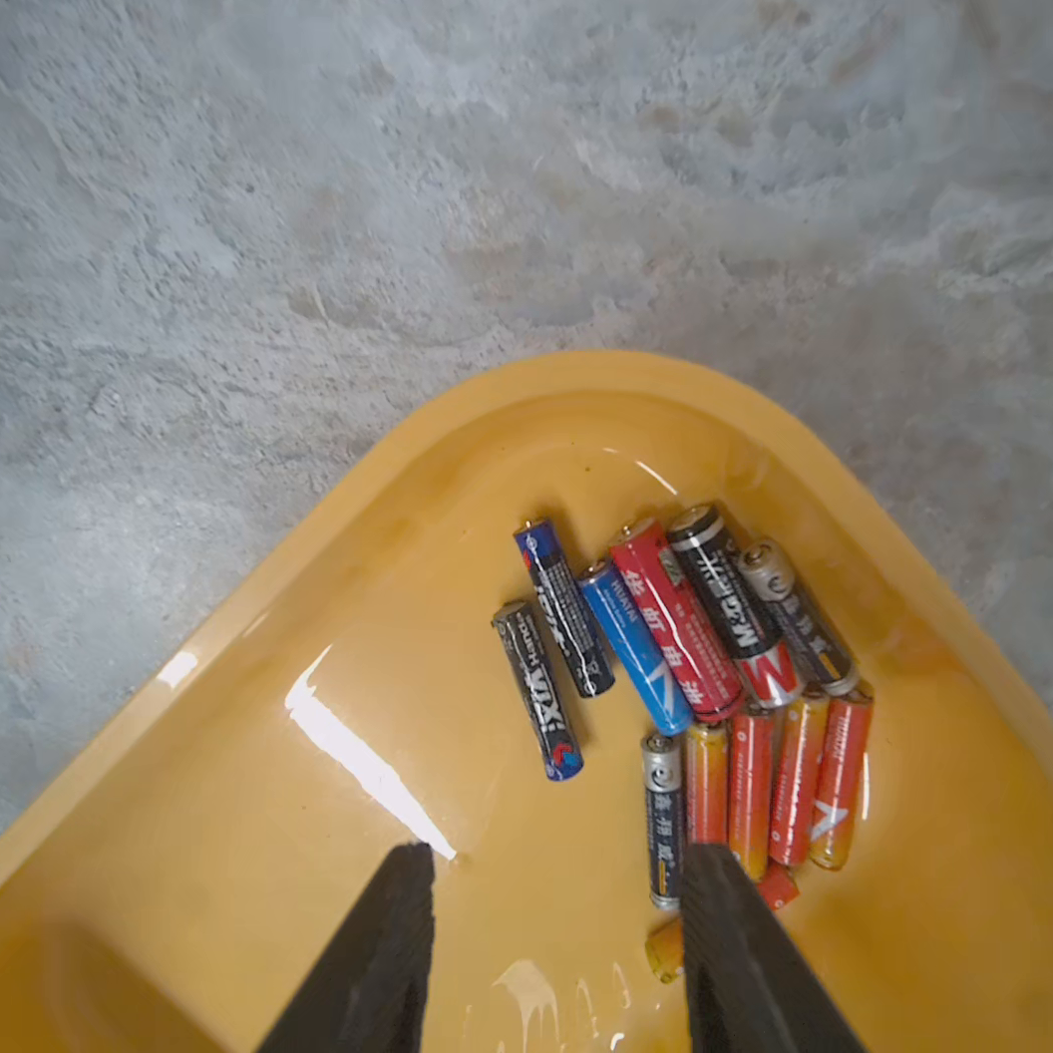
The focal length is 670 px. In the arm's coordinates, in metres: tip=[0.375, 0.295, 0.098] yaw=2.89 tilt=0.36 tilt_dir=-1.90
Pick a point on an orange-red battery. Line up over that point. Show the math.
Orange-red battery: pixel (795, 789)
Going straight down, the gripper lands at: (553, 668)
Error right in the picture ≈ 0.061 m
Error up in the picture ≈ -0.028 m
Picture right, in the arm's axes = (cos(yaw), sin(yaw)) = (cos(2.89), sin(2.89)) = (-0.969, 0.249)
Picture up, in the arm's axes = (-sin(yaw), cos(yaw)) = (-0.249, -0.969)
Move = error right × picture right + error up × picture up = 0.061 × (-0.969, 0.249) + (-0.028) × (-0.249, -0.969) = (-0.052, 0.042) m
Goal = tip + move = (0.375, 0.295) + (-0.052, 0.042) = (0.323, 0.337) m
Distance to move = √((-0.052)² + 0.042²) = 0.067 m
Lined up already (within 0.02 m)? 0.067 ≥ 0.02, so no
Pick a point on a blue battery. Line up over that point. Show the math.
Blue battery: pixel (634, 647)
Going straight down, the gripper lands at: (553, 668)
Error right in the picture ≈ 0.019 m
Error up in the picture ≈ 0.007 m
Picture right, in the arm's axes = (cos(yaw), sin(yaw)) = (cos(2.89), sin(2.89)) = (-0.969, 0.249)
Picture up, in the arm's axes = (-sin(yaw), cos(yaw)) = (-0.249, -0.969)
Move = error right × picture right + error up × picture up = 0.019 × (-0.969, 0.249) + 0.007 × (-0.249, -0.969) = (-0.020, -0.002) m
Goal = tip + move = (0.375, 0.295) + (-0.020, -0.002) = (0.355, 0.293) m
Distance to move = √((-0.020)² + (-0.002)²) = 0.02010 m
Lined up already (within 0.02 m)? 0.02010 ≥ 0.02, so no
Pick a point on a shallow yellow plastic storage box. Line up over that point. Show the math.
Shallow yellow plastic storage box: pixel (329, 731)
Going straight down, the gripper lands at: (553, 668)
Error right in the picture ≈ -0.060 m
Error up in the picture ≈ -0.019 m
Picture right, in the arm's axes = (cos(yaw), sin(yaw)) = (cos(2.89), sin(2.89)) = (-0.969, 0.249)
Picture up, in the arm's axes = (-sin(yaw), cos(yaw)) = (-0.249, -0.969)
Move = error right × picture right + error up × picture up = -0.060 × (-0.969, 0.249) + (-0.019) × (-0.249, -0.969) = (0.063, 0.003) m
Goal = tip + move = (0.375, 0.295) + (0.063, 0.003) = (0.438, 0.298) m
Distance to move = √(0.063² + 0.003²) = 0.063 m
Lined up already (within 0.02 m)? 0.063 ≥ 0.02, so no
